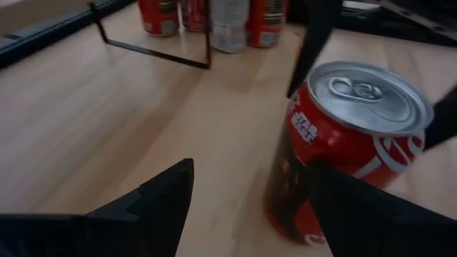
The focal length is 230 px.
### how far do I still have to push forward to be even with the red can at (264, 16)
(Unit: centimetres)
28.7

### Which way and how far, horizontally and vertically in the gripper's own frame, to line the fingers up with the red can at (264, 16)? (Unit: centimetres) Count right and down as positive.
4.1, -9.8

